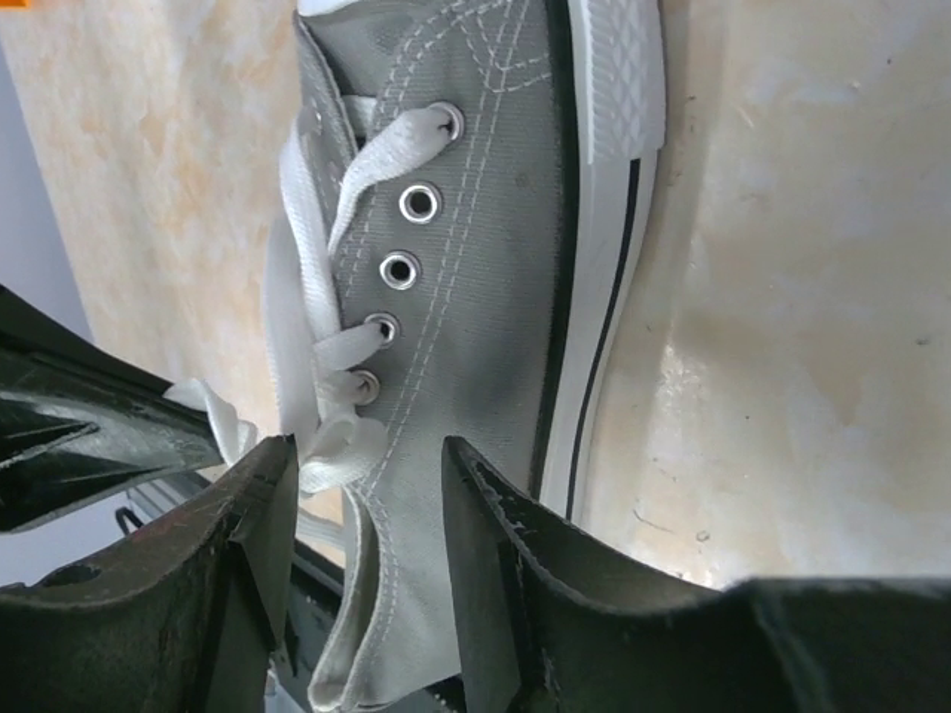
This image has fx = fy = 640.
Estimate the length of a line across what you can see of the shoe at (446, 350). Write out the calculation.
Physical size ≈ 8.2 cm
Endpoints: (267, 330), (599, 368)
Apparent size = √((599 - 267)² + (368 - 330)²) = 334 px
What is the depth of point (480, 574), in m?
0.090
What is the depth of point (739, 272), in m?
0.134
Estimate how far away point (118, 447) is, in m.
0.184
